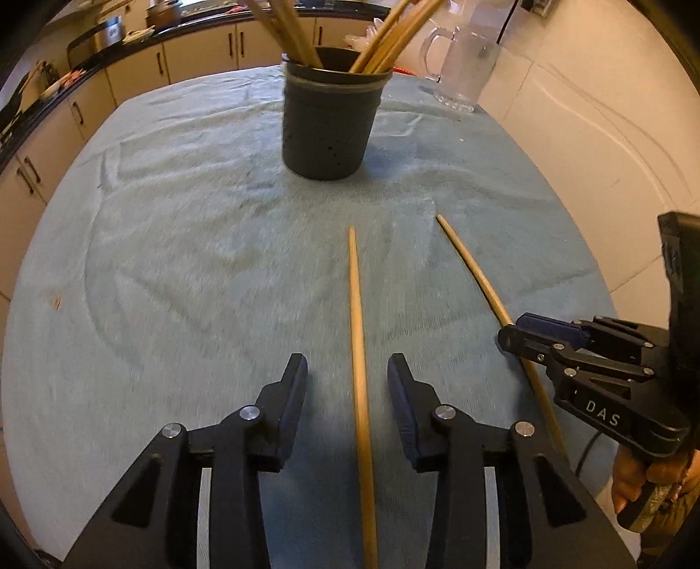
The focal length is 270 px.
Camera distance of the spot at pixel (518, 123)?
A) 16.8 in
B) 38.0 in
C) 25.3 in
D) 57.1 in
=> A) 16.8 in
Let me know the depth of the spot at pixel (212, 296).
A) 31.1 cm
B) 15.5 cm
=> B) 15.5 cm
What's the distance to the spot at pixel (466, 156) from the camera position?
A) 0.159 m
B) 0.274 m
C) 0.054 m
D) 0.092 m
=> B) 0.274 m
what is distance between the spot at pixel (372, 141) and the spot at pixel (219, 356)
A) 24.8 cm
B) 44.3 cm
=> A) 24.8 cm
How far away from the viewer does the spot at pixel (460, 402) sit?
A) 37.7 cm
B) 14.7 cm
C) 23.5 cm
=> B) 14.7 cm
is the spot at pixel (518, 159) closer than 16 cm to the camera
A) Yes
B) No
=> B) No
